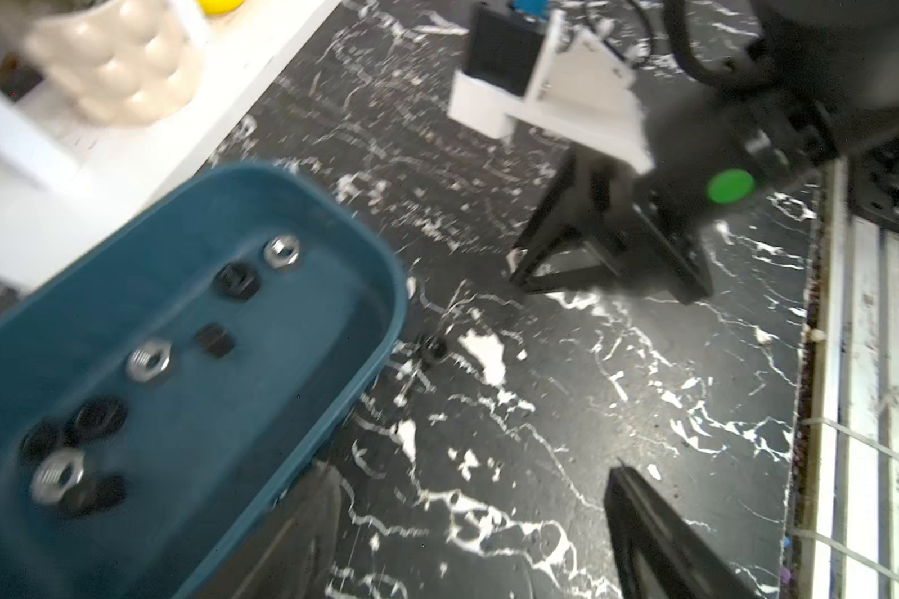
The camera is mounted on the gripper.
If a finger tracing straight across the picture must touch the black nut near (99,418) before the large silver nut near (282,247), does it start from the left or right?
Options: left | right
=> left
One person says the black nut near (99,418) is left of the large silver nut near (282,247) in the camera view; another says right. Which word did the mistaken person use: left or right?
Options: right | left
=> right
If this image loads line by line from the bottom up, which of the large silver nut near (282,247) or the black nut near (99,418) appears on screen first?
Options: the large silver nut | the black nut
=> the black nut
